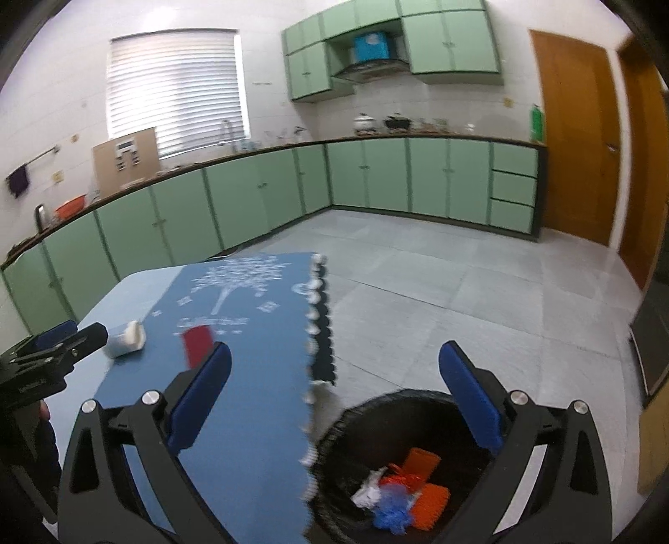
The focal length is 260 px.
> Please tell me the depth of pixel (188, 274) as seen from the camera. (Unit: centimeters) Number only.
53
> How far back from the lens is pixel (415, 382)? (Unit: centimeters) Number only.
79
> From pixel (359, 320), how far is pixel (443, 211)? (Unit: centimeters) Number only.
141
